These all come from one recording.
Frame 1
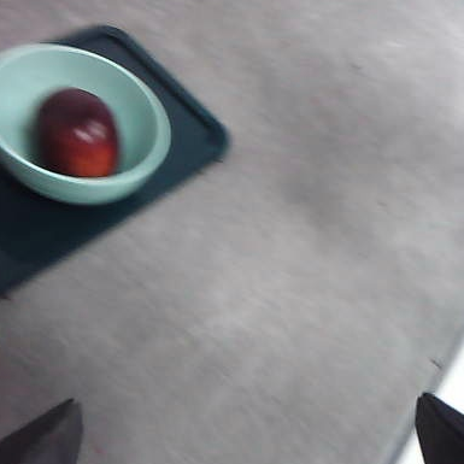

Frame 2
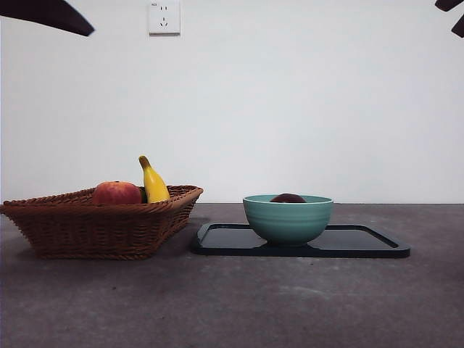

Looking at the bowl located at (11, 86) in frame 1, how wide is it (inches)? 5 inches
